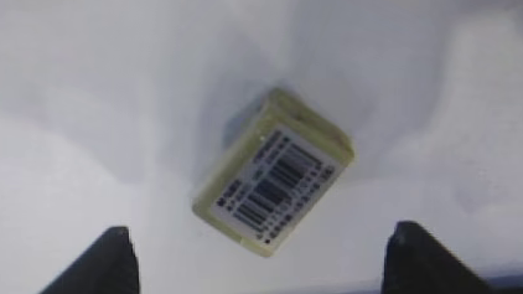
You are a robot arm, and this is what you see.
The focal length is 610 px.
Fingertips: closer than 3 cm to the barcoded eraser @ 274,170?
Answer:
yes
